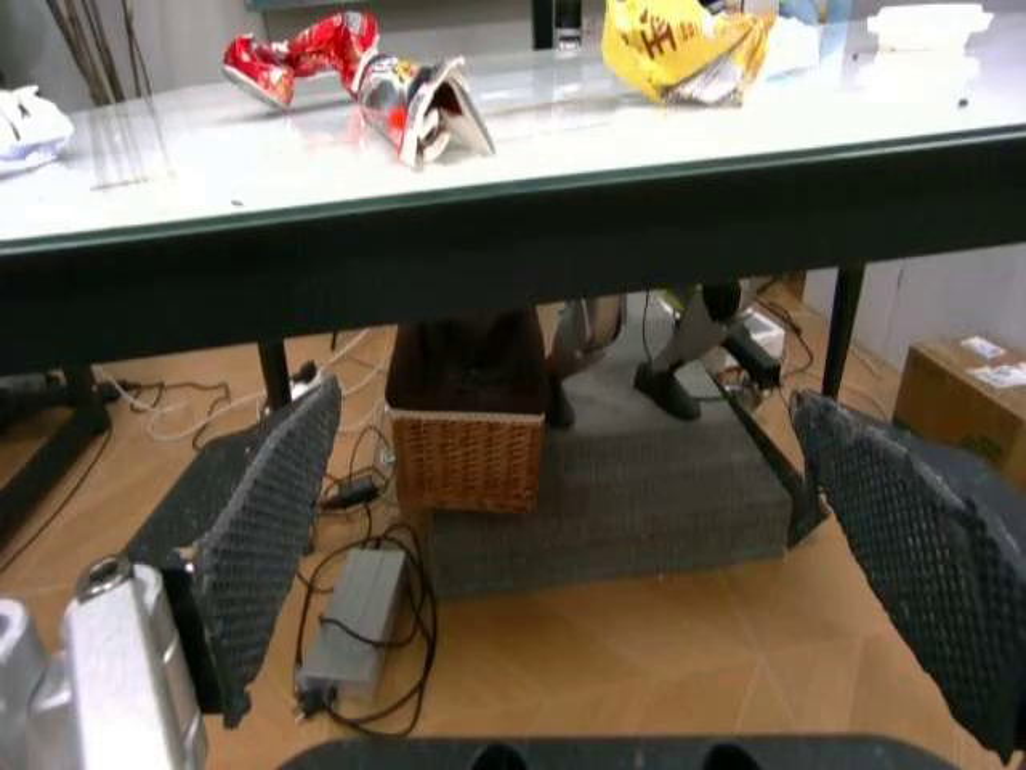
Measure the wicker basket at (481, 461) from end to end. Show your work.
Physical span ≈ 28.4 cm
Endpoints: (396, 459), (539, 464)
Span in pixels = √((539 − 396)² + (464 − 459)²) = 143 px
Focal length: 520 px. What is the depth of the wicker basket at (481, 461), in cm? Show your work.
Depth = focal length × physical span / span in pixels = 520 × 28.4 / 143 = 103.3 cm
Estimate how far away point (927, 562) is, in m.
0.08
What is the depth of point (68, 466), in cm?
148.5
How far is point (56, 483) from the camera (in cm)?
144.1
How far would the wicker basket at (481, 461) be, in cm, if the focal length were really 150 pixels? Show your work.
Depth = focal length × physical span / span in pixels = 150 × 28.4 / 143 = 29.8 cm
